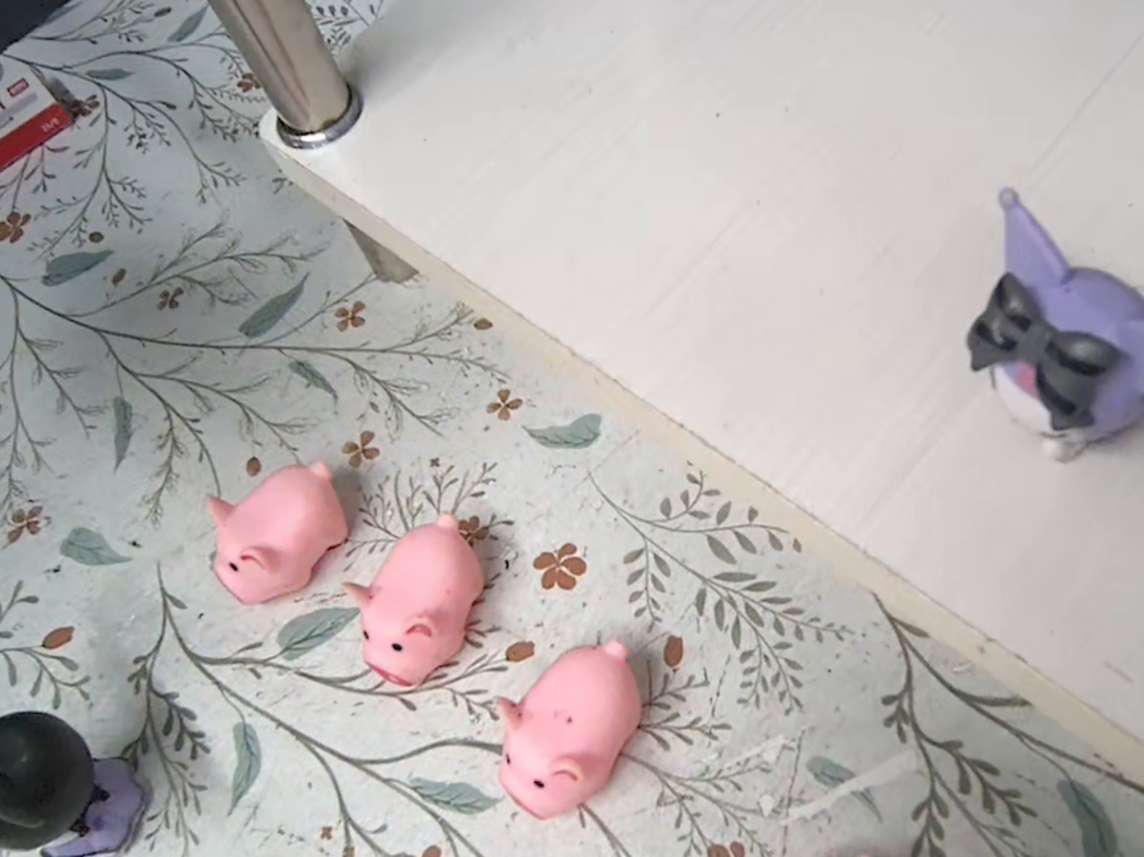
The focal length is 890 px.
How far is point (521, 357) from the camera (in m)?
0.333
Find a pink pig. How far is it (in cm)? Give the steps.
Pixel: (428, 585)
Endpoints: (364, 648), (476, 556)
Size in pixels = sqrt((476 - 364)**2 + (648 - 556)**2) = 145 px
True size ~ 4.1 cm
Depth = focal length * true size / size in pixels = 890 * 4.1 / 145 = 25.2 cm
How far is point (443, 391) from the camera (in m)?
0.331
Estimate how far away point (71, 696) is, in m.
0.300
